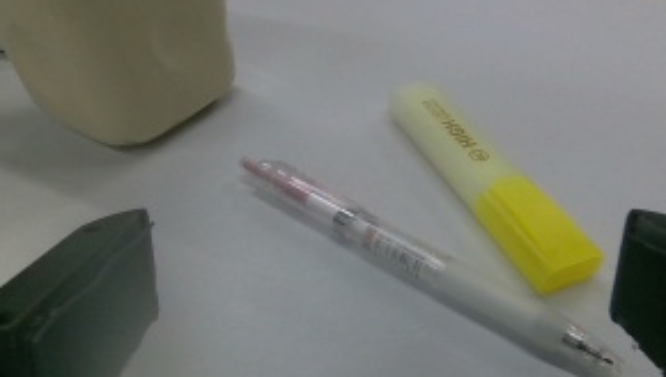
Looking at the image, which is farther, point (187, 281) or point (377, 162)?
point (377, 162)

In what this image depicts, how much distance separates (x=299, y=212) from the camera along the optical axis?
19.2cm

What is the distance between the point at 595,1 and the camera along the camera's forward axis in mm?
338

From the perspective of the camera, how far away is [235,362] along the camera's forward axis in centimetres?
14.6

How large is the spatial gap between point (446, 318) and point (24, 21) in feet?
0.62

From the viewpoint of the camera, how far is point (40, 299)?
6.4cm

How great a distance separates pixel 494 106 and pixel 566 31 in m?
0.11

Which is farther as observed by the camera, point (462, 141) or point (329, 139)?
point (329, 139)

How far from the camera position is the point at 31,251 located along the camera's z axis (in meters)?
0.18

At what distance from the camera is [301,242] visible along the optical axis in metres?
0.18

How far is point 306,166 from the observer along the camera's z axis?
213 mm

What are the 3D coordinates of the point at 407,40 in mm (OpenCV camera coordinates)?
(45, -89, 302)

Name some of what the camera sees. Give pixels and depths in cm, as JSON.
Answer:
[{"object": "yellow highlighter", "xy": [492, 185], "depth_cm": 17.9}, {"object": "pen", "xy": [426, 265], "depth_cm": 16.0}]

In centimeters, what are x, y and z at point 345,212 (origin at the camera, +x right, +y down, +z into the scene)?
(0.5, 0.9, 17.7)

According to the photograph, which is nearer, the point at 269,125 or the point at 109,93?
the point at 109,93

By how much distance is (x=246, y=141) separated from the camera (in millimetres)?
229

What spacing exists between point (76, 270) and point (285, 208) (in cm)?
12.4

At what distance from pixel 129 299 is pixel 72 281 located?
0.01 metres
